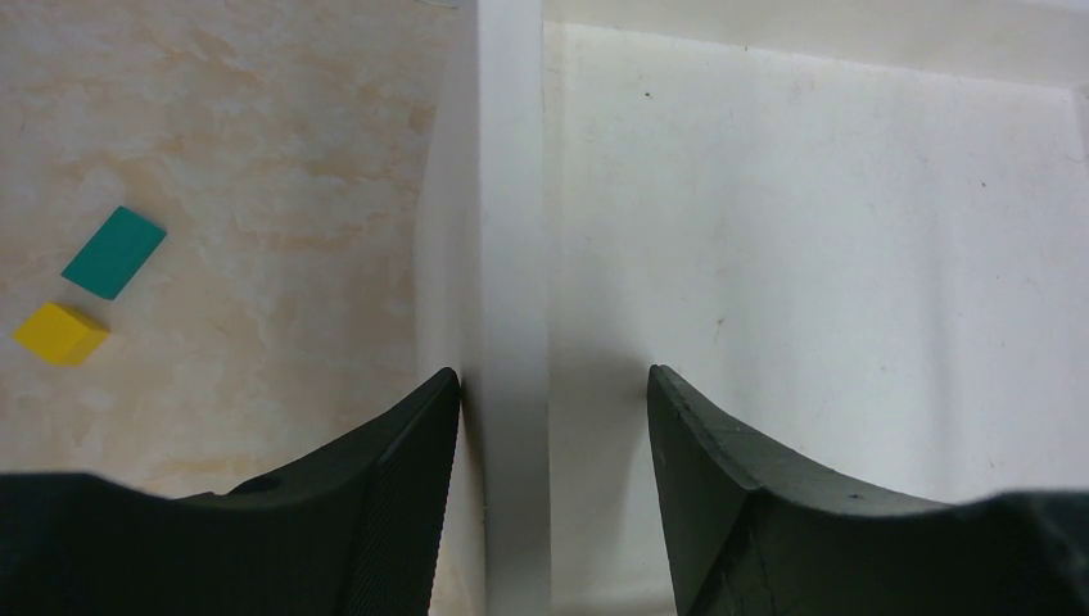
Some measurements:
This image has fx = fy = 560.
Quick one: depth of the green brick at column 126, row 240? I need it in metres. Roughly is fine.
0.32 metres
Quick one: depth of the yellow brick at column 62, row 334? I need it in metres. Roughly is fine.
0.29 metres
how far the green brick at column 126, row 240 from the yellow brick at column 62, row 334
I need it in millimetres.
61 millimetres
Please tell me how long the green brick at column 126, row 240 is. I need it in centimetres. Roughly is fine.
5 centimetres
